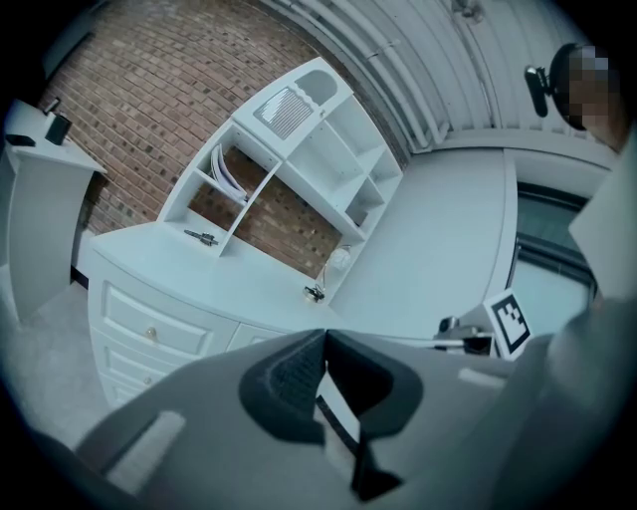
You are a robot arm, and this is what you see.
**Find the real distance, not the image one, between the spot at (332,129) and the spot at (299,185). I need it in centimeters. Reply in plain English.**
distance from the spot at (332,129) to the spot at (299,185) is roughly 35.8 cm

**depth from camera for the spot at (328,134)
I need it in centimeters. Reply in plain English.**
From the viewpoint of this photo, the spot at (328,134) is 70.2 cm away.

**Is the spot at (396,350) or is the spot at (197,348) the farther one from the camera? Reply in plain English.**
Between the spot at (396,350) and the spot at (197,348), the object deeper in the scene is the spot at (197,348).

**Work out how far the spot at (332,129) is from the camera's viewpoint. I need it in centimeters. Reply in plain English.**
From where the picture was taken, the spot at (332,129) is about 66.2 cm away.

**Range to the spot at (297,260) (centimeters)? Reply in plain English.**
In this image, the depth of the spot at (297,260) is roughly 111.6 cm.

